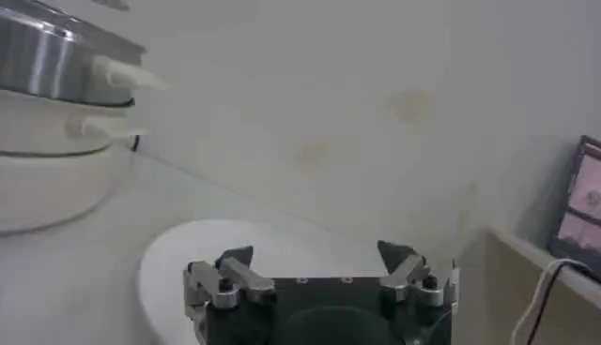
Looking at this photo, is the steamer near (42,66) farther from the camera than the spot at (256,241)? No.
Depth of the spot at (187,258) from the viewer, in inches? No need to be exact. Around 14 inches.
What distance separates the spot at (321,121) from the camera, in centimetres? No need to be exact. Around 65 centimetres.
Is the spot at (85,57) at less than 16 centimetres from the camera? No.
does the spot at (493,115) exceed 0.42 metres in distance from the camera Yes.
